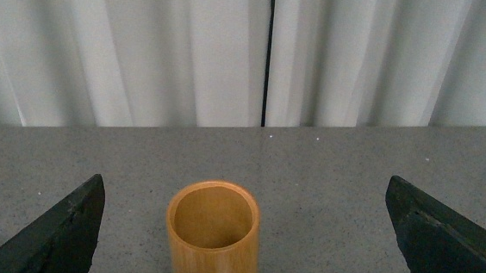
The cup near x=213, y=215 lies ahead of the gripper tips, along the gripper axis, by 0.16 m.
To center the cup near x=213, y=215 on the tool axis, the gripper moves 0.01 m to the left and 0.19 m down.
